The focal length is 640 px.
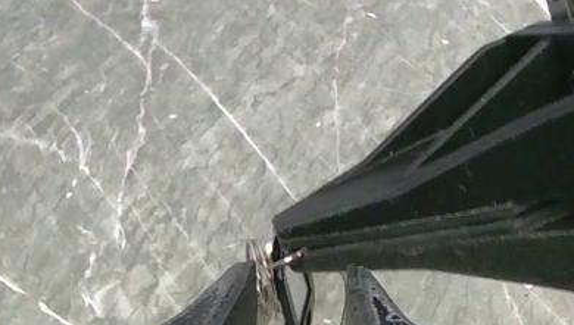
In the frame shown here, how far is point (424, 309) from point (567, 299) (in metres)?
0.087

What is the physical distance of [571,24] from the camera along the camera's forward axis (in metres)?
0.141

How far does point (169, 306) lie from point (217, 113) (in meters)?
0.156

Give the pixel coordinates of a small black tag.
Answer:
[300,305]

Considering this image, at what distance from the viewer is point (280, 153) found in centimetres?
45.0

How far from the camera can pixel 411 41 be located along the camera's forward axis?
514 mm

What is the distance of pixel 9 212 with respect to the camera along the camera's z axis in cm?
43.4

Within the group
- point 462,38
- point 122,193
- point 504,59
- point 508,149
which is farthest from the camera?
point 462,38

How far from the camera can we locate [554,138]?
109mm

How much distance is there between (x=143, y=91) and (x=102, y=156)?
6.6 cm

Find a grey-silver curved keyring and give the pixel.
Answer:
(262, 269)

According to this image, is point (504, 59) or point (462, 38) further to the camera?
point (462, 38)

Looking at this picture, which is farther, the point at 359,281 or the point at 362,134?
the point at 362,134

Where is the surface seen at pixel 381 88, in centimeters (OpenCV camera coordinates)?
(7.3, -5.5, 48.4)

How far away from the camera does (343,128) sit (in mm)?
461

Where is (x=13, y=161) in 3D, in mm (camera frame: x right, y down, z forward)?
(-192, 0, 461)

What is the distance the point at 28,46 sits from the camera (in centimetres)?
53.6

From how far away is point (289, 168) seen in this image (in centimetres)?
44.2

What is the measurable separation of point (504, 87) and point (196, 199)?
12.21 inches
